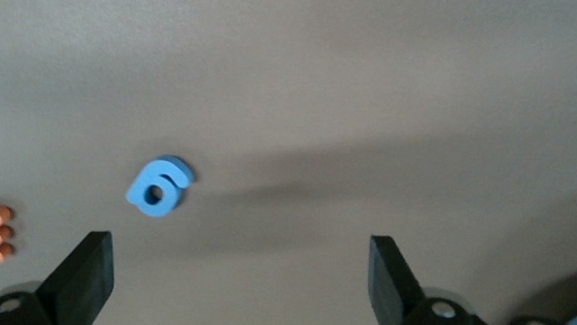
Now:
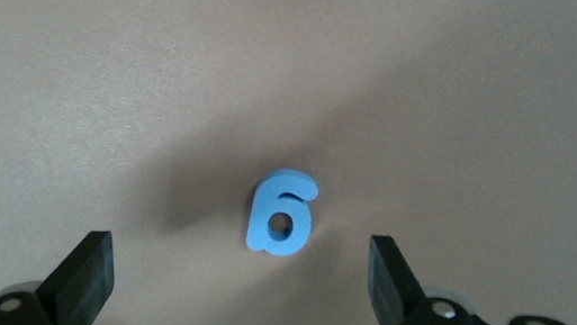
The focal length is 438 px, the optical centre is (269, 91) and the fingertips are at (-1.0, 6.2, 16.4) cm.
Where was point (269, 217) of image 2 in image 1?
[147, 186]
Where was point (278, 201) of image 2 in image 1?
[157, 178]
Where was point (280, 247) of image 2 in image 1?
[149, 208]
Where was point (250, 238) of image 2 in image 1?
[129, 194]
